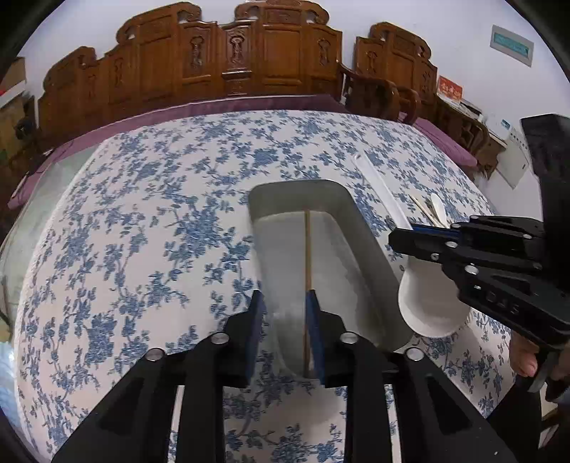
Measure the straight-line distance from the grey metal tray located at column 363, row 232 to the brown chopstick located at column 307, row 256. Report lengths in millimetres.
roughly 71 mm

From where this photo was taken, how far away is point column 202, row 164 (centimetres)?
Estimated at 36.1 cm.

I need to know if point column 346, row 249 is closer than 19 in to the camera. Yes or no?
Yes

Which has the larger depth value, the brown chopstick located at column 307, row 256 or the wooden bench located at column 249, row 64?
That would be the wooden bench.

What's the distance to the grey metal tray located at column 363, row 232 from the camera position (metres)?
Its depth is about 0.232 m.

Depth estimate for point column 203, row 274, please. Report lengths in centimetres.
Somewhere near 23.2 cm.

